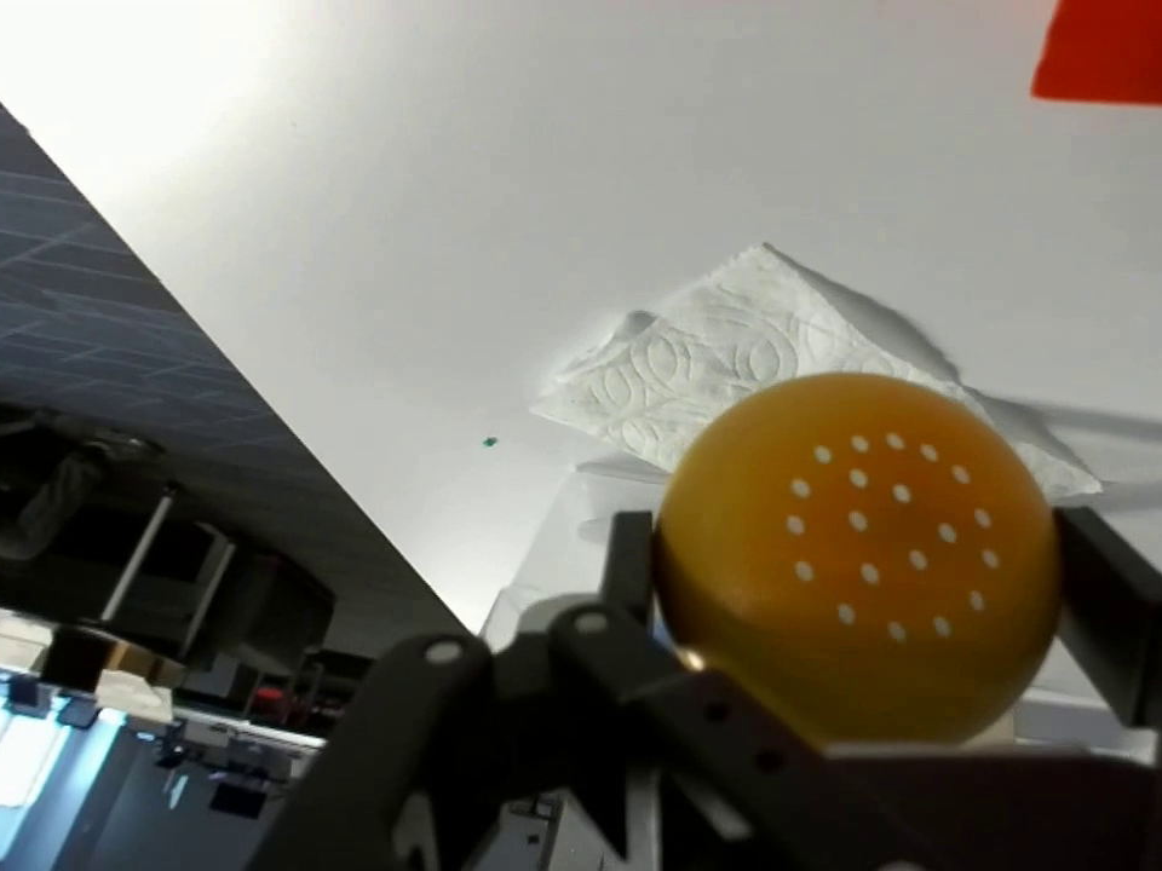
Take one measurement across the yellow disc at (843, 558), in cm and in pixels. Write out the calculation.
Actual span ≈ 6.5 cm
Opposite edges: (658, 564), (1057, 553)
Span in pixels = √((1057 - 658)² + (564 - 553)²) = 399 px
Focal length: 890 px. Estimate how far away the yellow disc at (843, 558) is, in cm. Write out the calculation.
Depth = focal length · actual span / span in pixels = 890 · 6.5 / 399 = 14.5 cm
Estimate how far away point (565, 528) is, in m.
0.423
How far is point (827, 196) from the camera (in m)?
0.235
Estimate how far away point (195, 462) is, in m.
2.995
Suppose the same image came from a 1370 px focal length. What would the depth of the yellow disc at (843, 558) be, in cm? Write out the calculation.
Depth = focal length · actual span / span in pixels = 1370 · 6.5 / 399 = 22.3 cm
